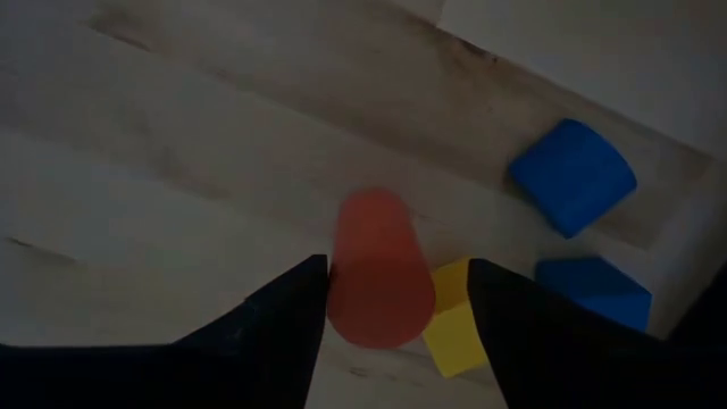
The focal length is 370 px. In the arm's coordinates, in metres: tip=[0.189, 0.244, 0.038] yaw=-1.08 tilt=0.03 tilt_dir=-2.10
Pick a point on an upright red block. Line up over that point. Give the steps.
Upright red block: at (378, 267)
Spot straight below the gripper: (403, 270)
Error right in the picture ≈ -0.007 m
Error up in the picture ≈ 0.004 m
Picture right, in the arm's axes = (cos(yaw), sin(yaw)) = (cos(-1.08), sin(-1.08)) = (0.471, -0.882)
Picture up, in the arm's axes = (-sin(yaw), cos(yaw)) = (0.882, 0.471)
Move = error right * picture right + error up * picture up = -0.007 * (0.471, -0.882) + 0.004 * (0.882, 0.471) = (0.000, 0.008) m
Goal = tip + move = (0.189, 0.244) + (0.000, 0.008) = (0.189, 0.252) m
Distance to move = sqrt(0.000^2 + 0.008^2) = 0.008 m
Lined up before the move (within 0.02 m)? 0.008 < 0.02, so yes
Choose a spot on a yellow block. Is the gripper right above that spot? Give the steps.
Yellow block: at (456, 324)
Spot straight below the gripper: (403, 270)
Error right in the picture ≈ 0.025 m
Error up in the picture ≈ -0.038 m
Picture right, in the arm's axes = (cos(yaw), sin(yaw)) = (cos(-1.08), sin(-1.08)) = (0.471, -0.882)
Picture up, in the arm's axes = (-sin(yaw), cos(yaw)) = (0.882, 0.471)
Move = error right * picture right + error up * picture up = 0.025 * (0.471, -0.882) + (-0.038) * (0.882, 0.471) = (-0.022, -0.040) m
Goal = tip + move = (0.189, 0.244) + (-0.022, -0.040) = (0.167, 0.204) m
Distance to move = sqrt((-0.022)^2 + (-0.040)^2) = 0.046 m
Lined up (within 0.02 m)? 0.046 >= 0.02, so no
